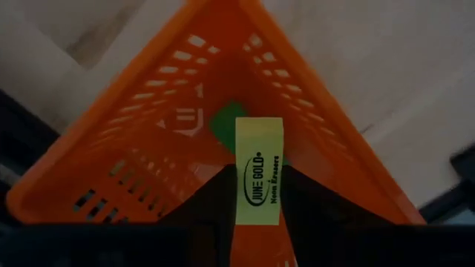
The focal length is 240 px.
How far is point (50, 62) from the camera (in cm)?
12.5
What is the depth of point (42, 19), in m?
0.117
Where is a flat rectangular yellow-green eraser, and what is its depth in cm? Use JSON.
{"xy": [259, 172], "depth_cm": 10.4}
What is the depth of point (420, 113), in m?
0.134
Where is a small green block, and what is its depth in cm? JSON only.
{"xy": [224, 125], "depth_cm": 13.2}
